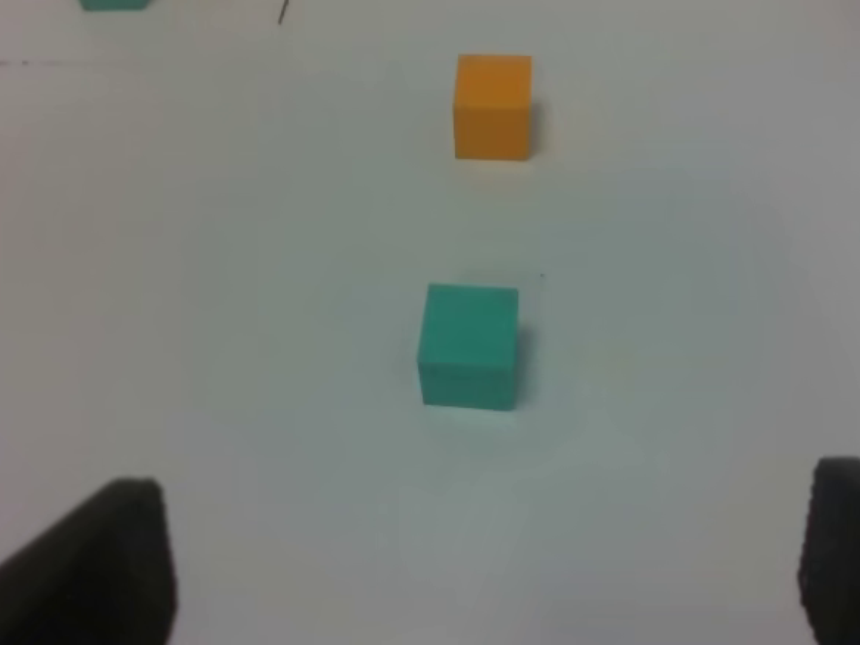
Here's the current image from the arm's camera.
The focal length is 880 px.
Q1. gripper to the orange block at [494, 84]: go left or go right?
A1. right

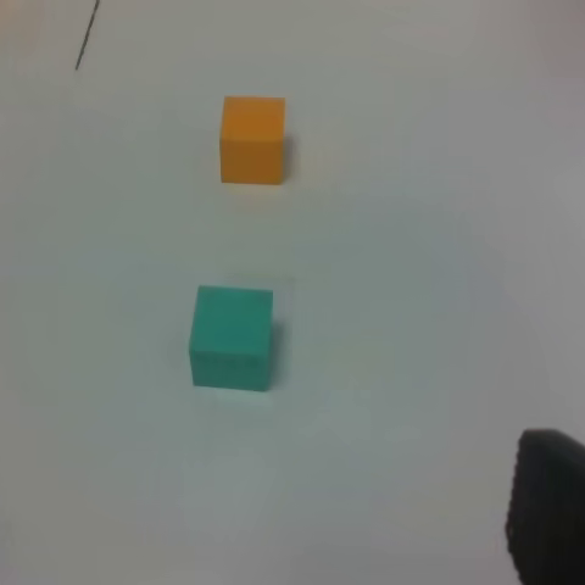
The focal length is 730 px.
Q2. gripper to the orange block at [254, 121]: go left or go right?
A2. right

